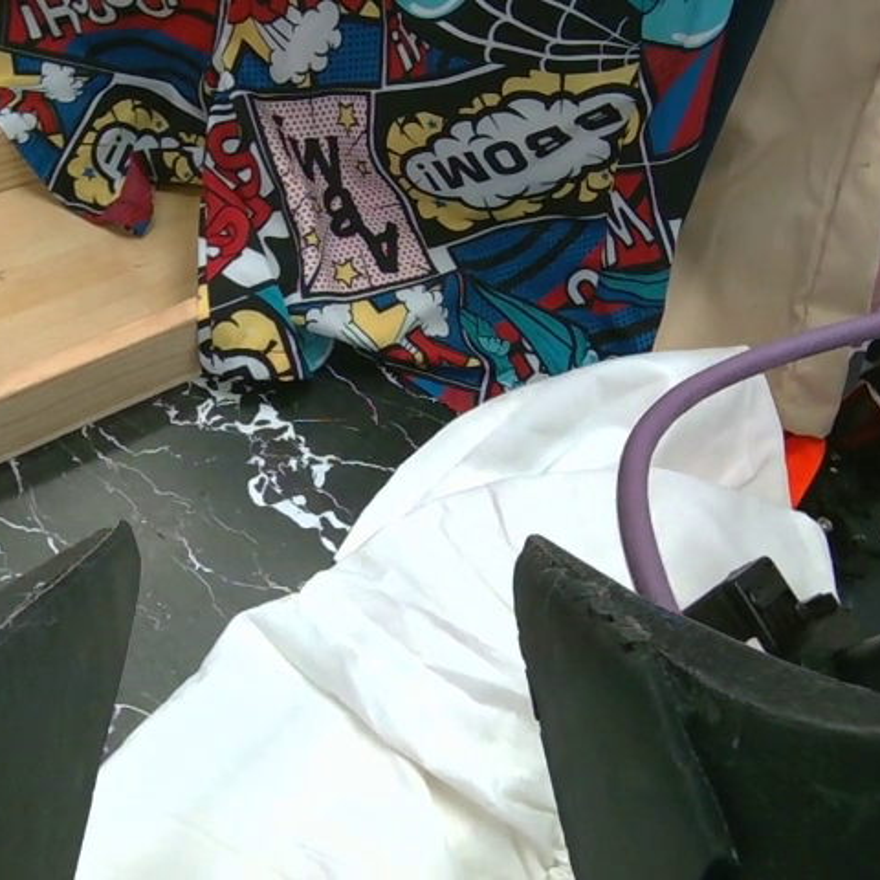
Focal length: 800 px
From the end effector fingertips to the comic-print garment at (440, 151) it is 378 millimeters.
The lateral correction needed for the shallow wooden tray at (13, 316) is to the left.
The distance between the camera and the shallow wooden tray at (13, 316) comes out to 511 millimeters.
